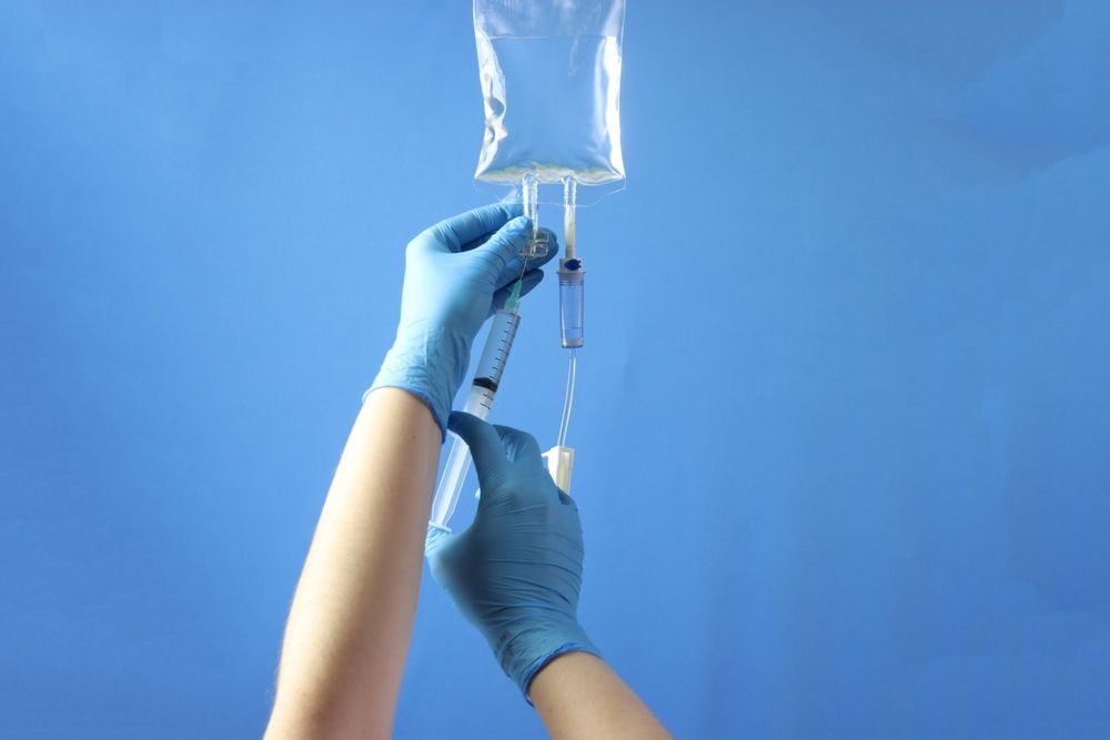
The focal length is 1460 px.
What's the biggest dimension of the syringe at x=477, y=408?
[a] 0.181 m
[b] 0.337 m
[a] 0.181 m
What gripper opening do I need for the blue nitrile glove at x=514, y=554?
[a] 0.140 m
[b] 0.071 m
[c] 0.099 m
[c] 0.099 m
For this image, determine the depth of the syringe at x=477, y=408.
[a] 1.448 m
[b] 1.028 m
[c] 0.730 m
[b] 1.028 m
